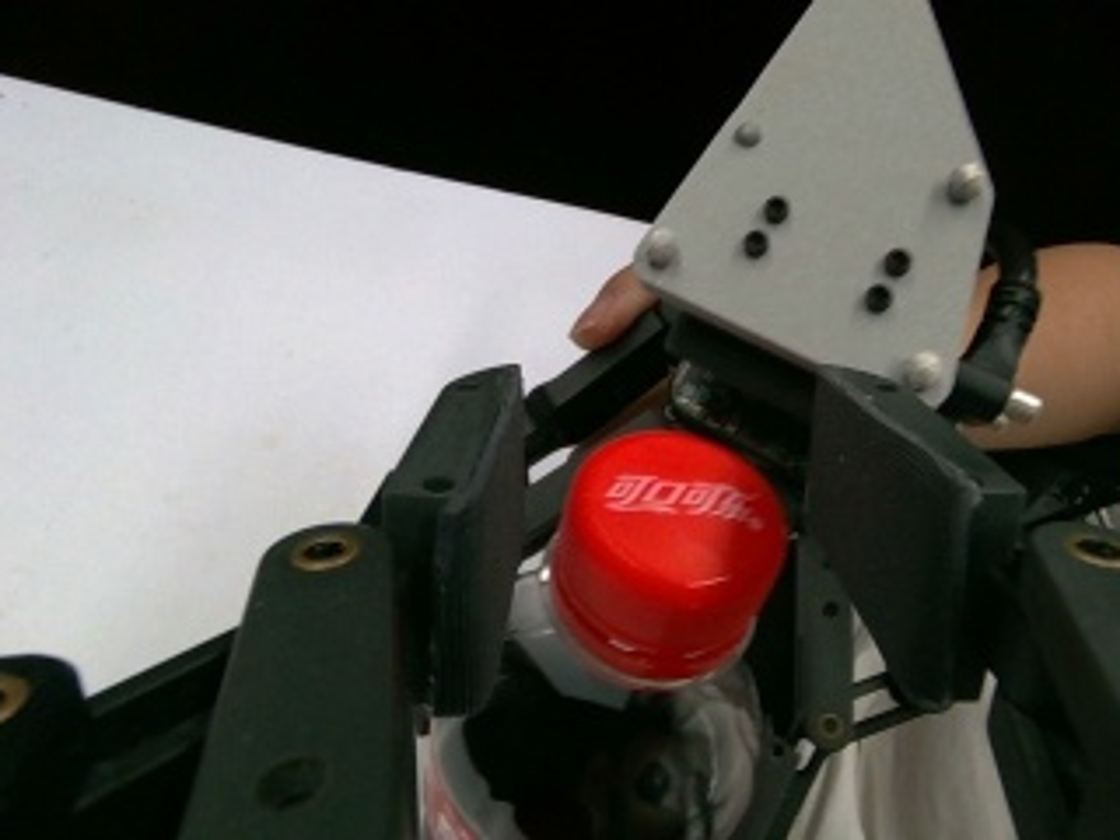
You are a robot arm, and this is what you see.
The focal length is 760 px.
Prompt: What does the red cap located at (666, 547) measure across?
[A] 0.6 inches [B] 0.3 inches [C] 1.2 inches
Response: C

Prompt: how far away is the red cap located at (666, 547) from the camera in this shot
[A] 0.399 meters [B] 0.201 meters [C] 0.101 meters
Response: C

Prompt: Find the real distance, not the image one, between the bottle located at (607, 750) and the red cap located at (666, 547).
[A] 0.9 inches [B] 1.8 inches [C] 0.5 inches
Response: B

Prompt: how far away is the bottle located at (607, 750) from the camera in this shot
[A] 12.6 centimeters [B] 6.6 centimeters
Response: A

